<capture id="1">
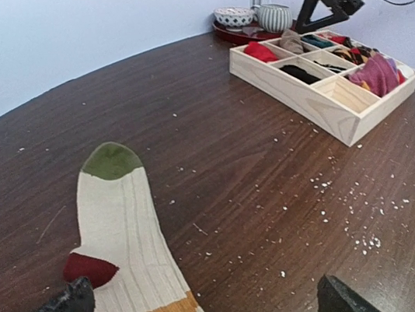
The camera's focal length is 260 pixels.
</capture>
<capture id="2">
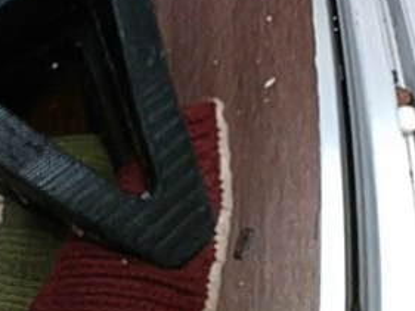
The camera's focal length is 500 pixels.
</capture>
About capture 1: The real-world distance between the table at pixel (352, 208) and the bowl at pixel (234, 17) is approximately 586 millimetres.
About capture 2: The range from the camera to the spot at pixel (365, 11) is 154 millimetres.
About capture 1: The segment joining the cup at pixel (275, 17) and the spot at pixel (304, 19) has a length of 397 millimetres.
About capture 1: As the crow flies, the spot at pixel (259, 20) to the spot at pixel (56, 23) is 535 millimetres.
